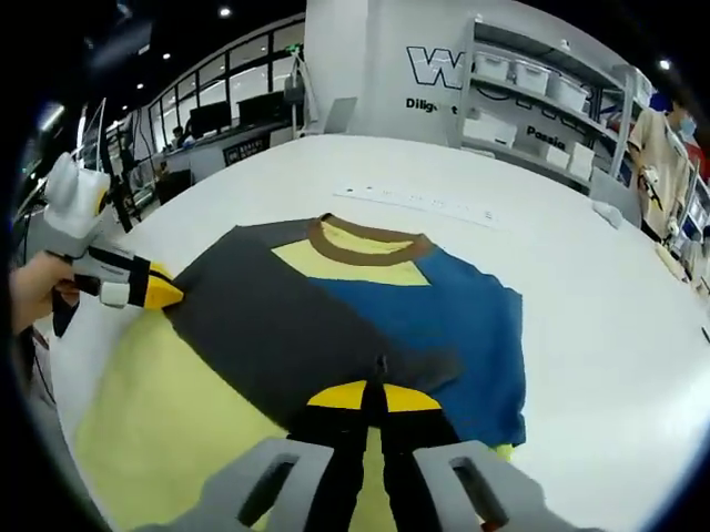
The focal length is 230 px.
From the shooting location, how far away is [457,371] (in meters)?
0.142

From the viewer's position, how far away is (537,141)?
1605 millimetres

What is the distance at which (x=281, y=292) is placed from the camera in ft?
0.641

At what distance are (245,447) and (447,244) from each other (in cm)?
27.4

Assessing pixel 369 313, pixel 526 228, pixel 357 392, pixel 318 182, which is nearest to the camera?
pixel 357 392

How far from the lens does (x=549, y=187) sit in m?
0.532

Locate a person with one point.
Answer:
[660,144]

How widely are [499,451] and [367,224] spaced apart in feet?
0.891

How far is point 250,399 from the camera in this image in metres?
0.126

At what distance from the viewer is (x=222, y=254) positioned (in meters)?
0.236

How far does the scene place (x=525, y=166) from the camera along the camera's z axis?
1751 millimetres

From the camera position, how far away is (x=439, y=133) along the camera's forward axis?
1.974 metres

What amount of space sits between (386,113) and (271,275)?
98.03 inches

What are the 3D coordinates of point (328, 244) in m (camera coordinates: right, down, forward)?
(-0.042, -0.036, 0.248)

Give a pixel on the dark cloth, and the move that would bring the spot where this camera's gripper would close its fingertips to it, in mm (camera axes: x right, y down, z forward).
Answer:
(288, 321), offset (-72, -21, 45)

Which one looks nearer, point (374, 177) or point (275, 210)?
point (275, 210)

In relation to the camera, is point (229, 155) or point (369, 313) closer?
point (369, 313)

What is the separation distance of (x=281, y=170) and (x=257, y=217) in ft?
0.812

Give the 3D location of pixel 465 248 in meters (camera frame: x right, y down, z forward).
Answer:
(0.114, -0.034, 0.256)
